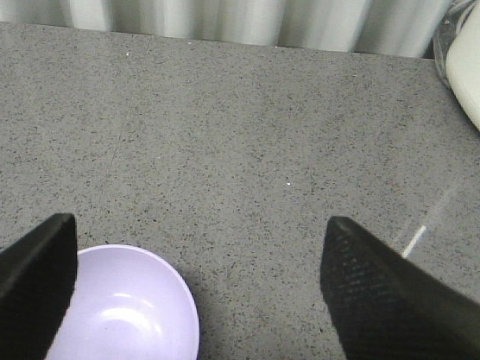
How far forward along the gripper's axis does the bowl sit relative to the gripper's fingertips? 17.7 centimetres.
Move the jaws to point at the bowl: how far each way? Left: 5.7 centimetres and down: 18.6 centimetres.
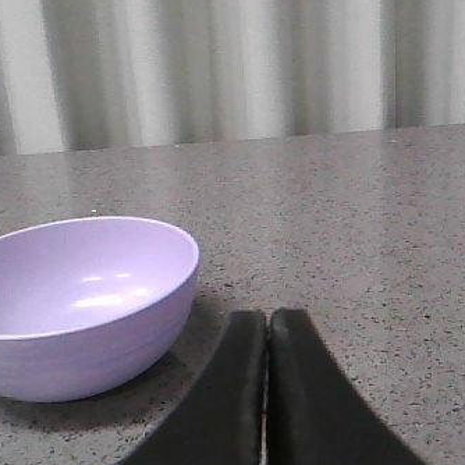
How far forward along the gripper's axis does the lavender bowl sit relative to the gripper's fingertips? 24.1 centimetres.
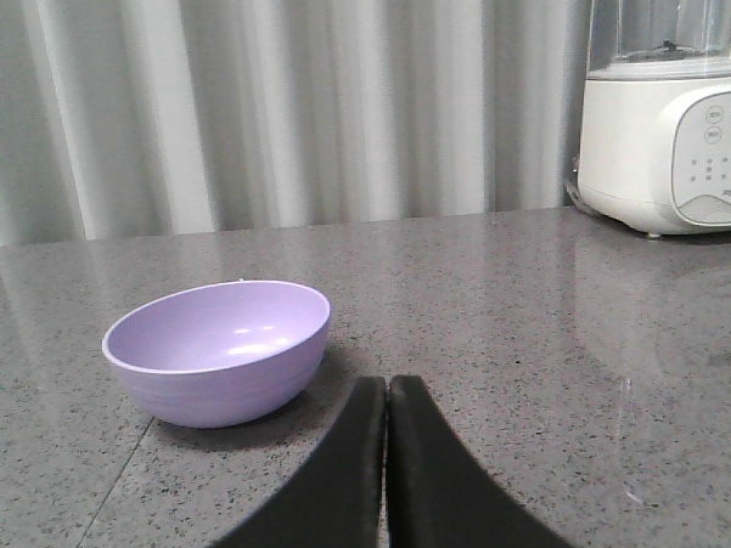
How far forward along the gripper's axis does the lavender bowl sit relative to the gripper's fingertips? 27.1 centimetres.
